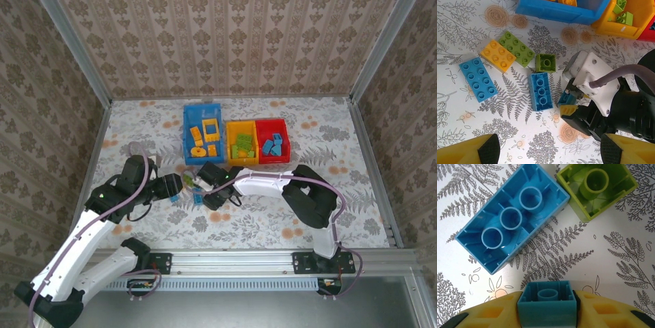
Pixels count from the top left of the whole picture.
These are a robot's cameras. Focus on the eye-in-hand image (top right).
Query: Tell me whether the jaws would still fall short of the yellow brick @ (497, 55) once pushed 100mm along their axis. (yes/no)
Result: yes
Query: How far forward along the gripper's axis does the blue brick @ (477, 79) sit relative to the gripper's fingertips in millimeters? Tell me briefly.
Result: Still 152mm.
Query: How much left-right adjustment before the fingers are lined up with the blue brick @ (477, 79) in millimeters? Answer in a sentence.
Result: It comes to 108mm left.
Query: If the gripper were to line up with the yellow brick @ (497, 55), would it shift left or right? Tell me briefly.
Result: Left, I think.
Query: Should the hand be moved left or right to match up with the green brick @ (516, 48)? Tell me briefly.
Result: Confirmed: left.
